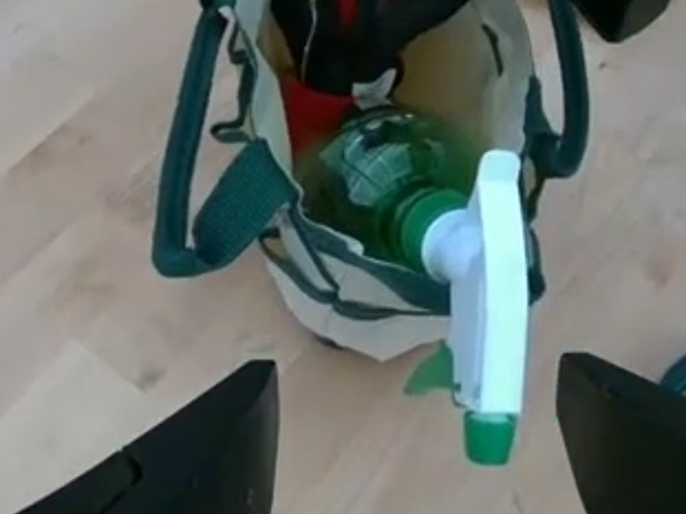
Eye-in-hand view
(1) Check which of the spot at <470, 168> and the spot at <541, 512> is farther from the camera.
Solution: the spot at <541, 512>
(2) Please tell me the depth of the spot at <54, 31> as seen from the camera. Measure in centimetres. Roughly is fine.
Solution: 42 centimeters
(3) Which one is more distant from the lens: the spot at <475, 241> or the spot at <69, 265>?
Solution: the spot at <69, 265>
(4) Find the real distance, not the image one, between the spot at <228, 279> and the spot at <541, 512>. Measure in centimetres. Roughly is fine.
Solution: 20 centimeters
